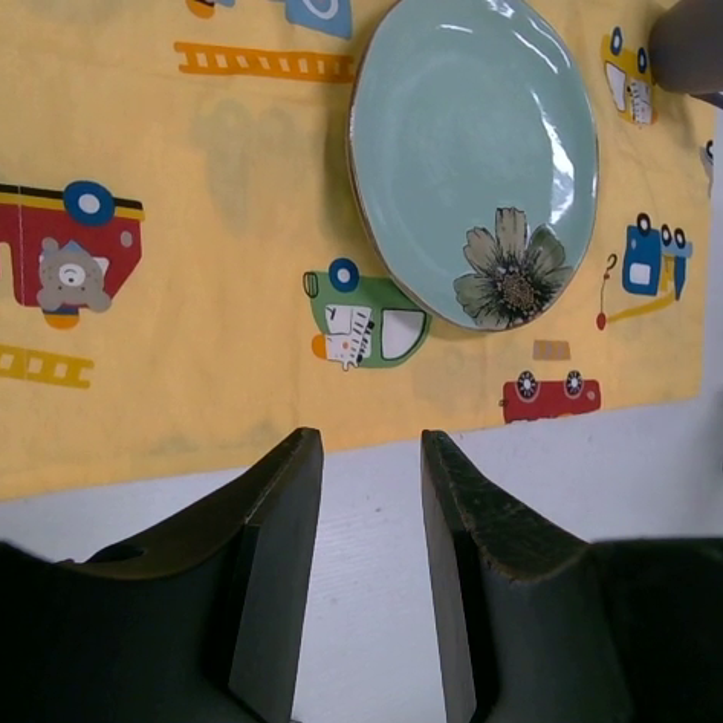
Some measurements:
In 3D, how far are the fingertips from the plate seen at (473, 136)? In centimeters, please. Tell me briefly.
The plate lies roughly 27 cm from the fingertips.

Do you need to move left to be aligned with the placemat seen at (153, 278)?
yes

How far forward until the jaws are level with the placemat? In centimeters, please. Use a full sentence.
Along where the gripper points, the separation between its tips and the placemat is 12 cm.

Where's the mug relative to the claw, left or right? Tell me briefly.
The mug is positioned to the gripper's right.

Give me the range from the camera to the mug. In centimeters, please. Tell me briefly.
The camera is separated from the mug by 42 cm.

